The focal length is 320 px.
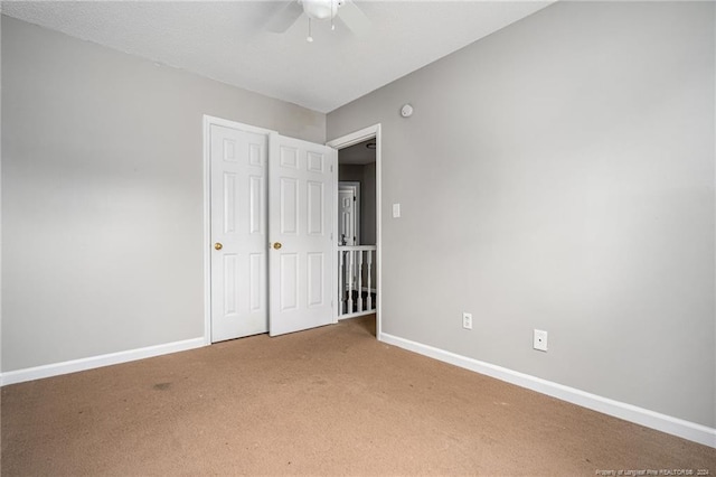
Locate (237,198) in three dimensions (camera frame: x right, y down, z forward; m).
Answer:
(-1.16, -0.38, 3.10)

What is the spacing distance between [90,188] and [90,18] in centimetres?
114

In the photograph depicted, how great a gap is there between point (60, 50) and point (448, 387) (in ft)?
11.7

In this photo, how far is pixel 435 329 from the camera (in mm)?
2627

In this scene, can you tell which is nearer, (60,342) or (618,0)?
(618,0)

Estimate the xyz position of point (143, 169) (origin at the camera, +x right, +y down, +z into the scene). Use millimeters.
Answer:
(-1744, -560, 2617)

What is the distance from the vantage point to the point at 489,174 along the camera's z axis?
2281mm

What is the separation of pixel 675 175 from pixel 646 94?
442 millimetres

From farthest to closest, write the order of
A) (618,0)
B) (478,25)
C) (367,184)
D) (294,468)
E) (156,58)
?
1. (367,184)
2. (156,58)
3. (478,25)
4. (618,0)
5. (294,468)

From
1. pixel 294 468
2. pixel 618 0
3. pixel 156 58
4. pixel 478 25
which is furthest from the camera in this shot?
pixel 156 58

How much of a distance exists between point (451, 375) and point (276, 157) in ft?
8.19

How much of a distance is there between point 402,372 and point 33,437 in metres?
2.05

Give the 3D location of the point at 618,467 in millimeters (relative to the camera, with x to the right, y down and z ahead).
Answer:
(1100, 968, 1360)

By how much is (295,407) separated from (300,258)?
5.75ft

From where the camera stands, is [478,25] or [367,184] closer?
[478,25]

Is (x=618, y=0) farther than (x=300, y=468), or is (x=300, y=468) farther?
(x=618, y=0)

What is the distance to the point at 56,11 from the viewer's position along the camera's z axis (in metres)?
2.07

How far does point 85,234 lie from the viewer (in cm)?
237

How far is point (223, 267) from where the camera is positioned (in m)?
3.02

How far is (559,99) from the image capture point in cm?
195

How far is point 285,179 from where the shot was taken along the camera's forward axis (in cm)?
331

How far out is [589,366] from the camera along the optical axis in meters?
1.84

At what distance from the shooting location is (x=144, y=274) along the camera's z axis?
8.57ft
